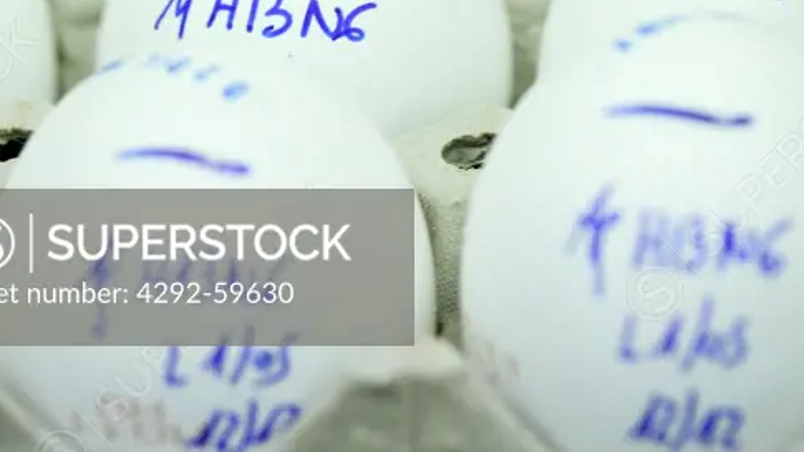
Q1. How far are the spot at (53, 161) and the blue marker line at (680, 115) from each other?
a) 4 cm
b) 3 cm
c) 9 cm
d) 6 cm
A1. d

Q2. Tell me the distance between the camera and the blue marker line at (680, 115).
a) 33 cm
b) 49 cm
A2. a

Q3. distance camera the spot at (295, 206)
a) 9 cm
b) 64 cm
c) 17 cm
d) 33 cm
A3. d

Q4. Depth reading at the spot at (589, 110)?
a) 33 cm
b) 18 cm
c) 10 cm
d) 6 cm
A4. a

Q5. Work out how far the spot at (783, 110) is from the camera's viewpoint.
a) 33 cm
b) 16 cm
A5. a

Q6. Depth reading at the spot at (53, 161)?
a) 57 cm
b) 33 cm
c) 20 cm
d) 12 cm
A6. b

